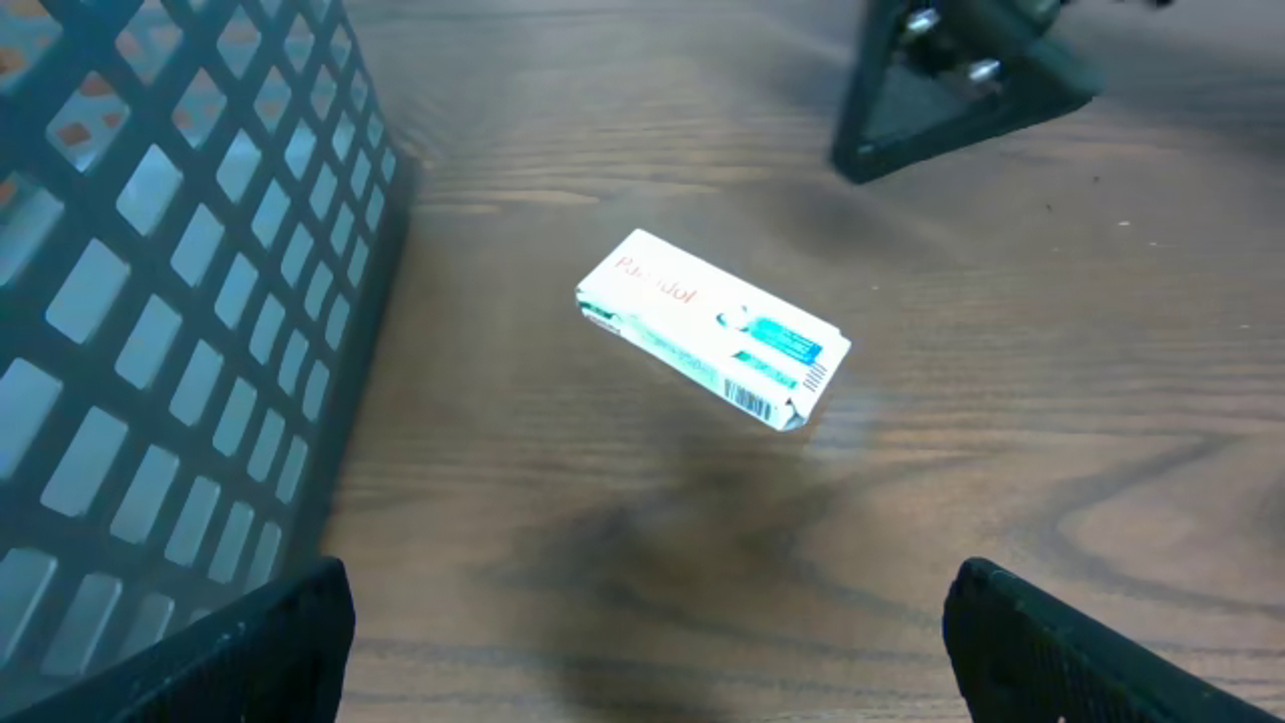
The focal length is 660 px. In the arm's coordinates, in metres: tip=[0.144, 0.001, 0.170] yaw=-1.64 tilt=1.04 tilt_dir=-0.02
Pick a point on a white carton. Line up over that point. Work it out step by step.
White carton: pixel (755, 350)
Spot straight below the gripper: (685, 714)
Offset right in the picture ≈ 0.037 m
Offset up in the picture ≈ 0.146 m
Picture right, in the arm's axes = (cos(yaw), sin(yaw)) = (cos(-1.64), sin(-1.64)) = (-0.069, -0.998)
Picture up, in the arm's axes = (-sin(yaw), cos(yaw)) = (0.998, -0.069)
Move = offset right × picture right + offset up × picture up = 0.037 × (-0.069, -0.998) + 0.146 × (0.998, -0.069) = (0.143, -0.047) m
New position = tip + move = (0.144, 0.001) + (0.143, -0.047) = (0.287, -0.046) m
Length of the move = √(0.143² + (-0.047)²) = 0.151 m
Lined up before moving (within 0.02 m)? 0.151 ≥ 0.02, so no
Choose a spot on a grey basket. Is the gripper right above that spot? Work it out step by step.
Grey basket: pixel (207, 173)
Spot straight below the gripper: (685, 714)
Offset right in the picture ≈ -0.143 m
Offset up in the picture ≈ 0.136 m
Picture right, in the arm's axes = (cos(yaw), sin(yaw)) = (cos(-1.64), sin(-1.64)) = (-0.069, -0.998)
Picture up, in the arm's axes = (-sin(yaw), cos(yaw)) = (0.998, -0.069)
Move = offset right × picture right + offset up × picture up = -0.143 × (-0.069, -0.998) + 0.136 × (0.998, -0.069) = (0.146, 0.133) m
New position = tip + move = (0.144, 0.001) + (0.146, 0.133) = (0.290, 0.134) m
Length of the move = √(0.146² + 0.133²) = 0.197 m
Lined up (within 0.02 m)? 0.197 ≥ 0.02, so no
